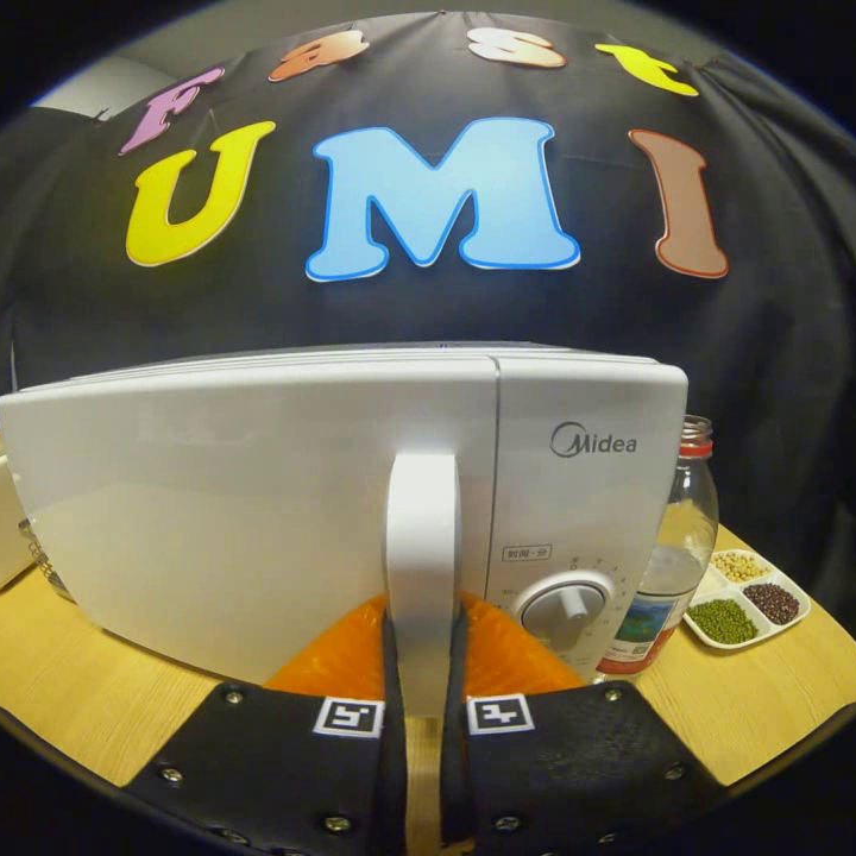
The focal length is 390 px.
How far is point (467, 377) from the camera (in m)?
0.108
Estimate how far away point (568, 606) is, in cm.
12.8
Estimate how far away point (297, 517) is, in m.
0.126
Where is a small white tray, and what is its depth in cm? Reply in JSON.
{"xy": [718, 590], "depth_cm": 25.6}
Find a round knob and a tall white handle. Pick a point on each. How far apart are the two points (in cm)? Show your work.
Round knob: pixel (565, 608), depth ≈ 13.0 cm
Tall white handle: pixel (422, 521), depth ≈ 10.1 cm
Difference across the image ≈ 7.3 cm
Depth difference = 13.0 - 10.1 = 2.9 cm
Straight-line distance = √(difference across the image² + depth difference²) = √(7.3² + 2.9²) = 7.9 cm
